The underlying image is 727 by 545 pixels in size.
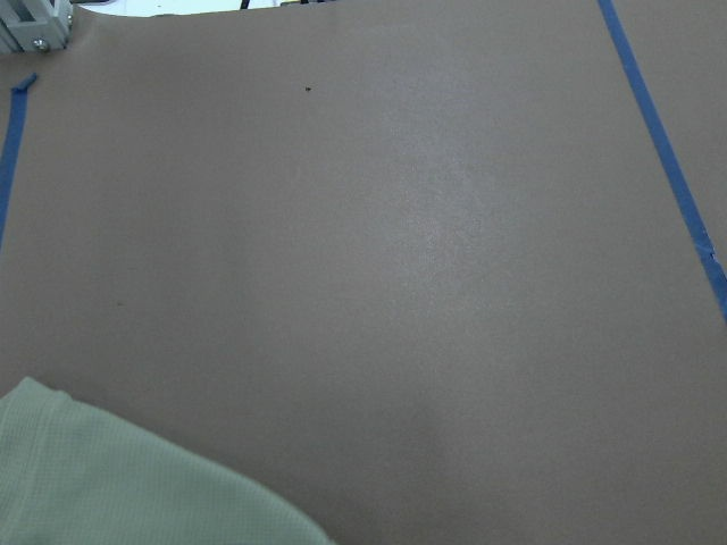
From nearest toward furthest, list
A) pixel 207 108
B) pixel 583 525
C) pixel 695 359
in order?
1. pixel 583 525
2. pixel 695 359
3. pixel 207 108

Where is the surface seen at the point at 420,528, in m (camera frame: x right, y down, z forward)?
(0.025, 0.117, 0.239)

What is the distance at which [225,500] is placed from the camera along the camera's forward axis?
242 mm

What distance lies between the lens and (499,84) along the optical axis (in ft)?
1.133

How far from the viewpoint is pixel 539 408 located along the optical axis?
0.856 feet

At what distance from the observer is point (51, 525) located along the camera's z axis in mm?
236

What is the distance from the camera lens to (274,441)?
253mm

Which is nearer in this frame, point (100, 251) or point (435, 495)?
point (435, 495)

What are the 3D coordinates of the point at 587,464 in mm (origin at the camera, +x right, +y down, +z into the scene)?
(106, 93, 250)

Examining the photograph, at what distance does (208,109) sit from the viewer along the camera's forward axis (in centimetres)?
33.6

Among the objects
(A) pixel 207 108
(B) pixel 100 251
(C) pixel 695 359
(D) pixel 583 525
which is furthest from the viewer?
(A) pixel 207 108

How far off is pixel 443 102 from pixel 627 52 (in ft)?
0.444

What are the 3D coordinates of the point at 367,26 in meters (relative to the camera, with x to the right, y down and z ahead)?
(0.002, -0.170, 0.366)

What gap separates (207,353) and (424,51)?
0.796 ft

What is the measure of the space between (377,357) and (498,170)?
137mm

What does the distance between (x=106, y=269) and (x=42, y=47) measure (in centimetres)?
17.1

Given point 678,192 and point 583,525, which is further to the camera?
point 678,192

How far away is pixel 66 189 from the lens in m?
0.309

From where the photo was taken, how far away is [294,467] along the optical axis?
0.814 ft

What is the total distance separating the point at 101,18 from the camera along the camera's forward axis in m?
0.361

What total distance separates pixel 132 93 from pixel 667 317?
1.141 ft

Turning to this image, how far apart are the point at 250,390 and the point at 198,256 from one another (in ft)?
0.271
